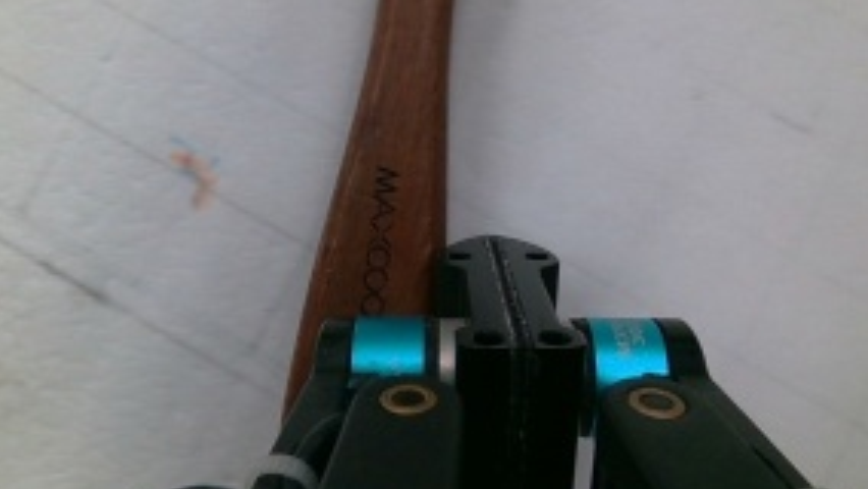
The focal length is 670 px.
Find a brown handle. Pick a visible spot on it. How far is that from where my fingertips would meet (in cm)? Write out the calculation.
Where the fingertips would meet: at (484, 307), depth ≈ 11.4 cm
Brown handle: at (386, 224), depth ≈ 9.3 cm
Ahead = object depth − fingertip depth = 9.3 − 11.4 = -2.1 cm
Right of the fingertips ≈ -1.5 cm
Down from the fingertips ≈ -1.3 cm
Distance = √(ahead² + right² + down²) = √((-2.1)² + (-1.5)² + (-1.3)²) = 2.9 cm
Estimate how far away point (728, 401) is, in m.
0.07
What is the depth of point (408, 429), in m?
0.07
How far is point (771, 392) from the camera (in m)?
0.11
